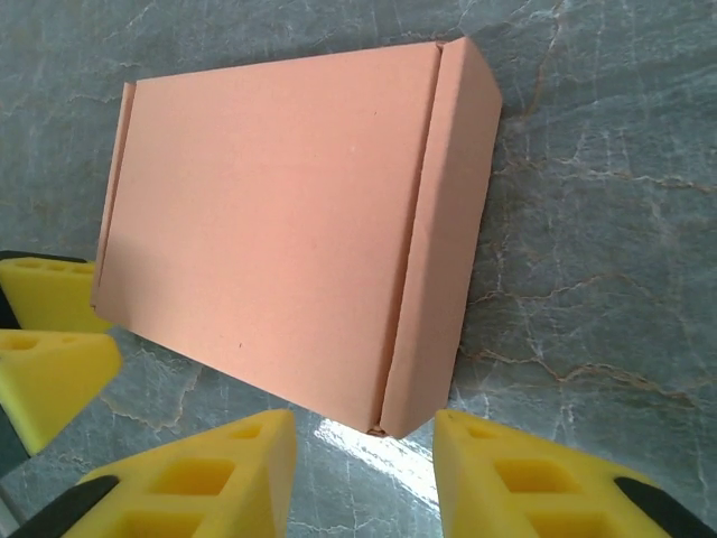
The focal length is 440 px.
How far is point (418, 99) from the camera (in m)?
0.11
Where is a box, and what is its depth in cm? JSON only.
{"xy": [295, 204], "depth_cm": 12.9}
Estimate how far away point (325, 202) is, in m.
0.12
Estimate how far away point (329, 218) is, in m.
0.12
